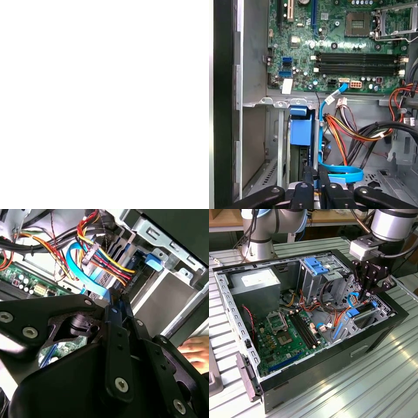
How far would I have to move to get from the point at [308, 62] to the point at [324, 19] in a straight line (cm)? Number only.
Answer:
8
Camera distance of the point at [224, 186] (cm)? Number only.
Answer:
17
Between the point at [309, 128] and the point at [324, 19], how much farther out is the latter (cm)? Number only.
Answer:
13
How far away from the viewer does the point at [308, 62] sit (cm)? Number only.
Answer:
31
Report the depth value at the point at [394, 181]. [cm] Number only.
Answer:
31
